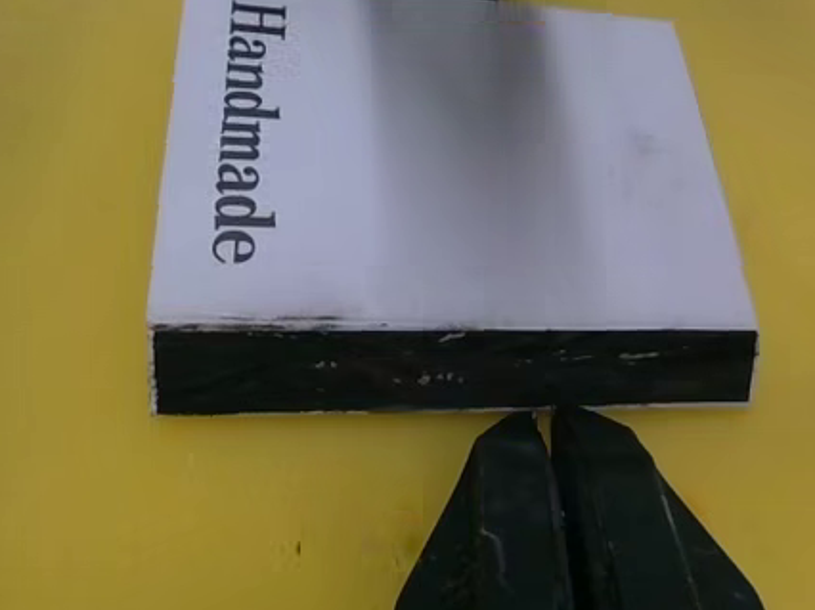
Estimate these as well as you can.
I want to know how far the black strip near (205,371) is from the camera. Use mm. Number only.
92
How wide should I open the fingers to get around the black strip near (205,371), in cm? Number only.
1.0
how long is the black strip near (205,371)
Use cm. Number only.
8.0
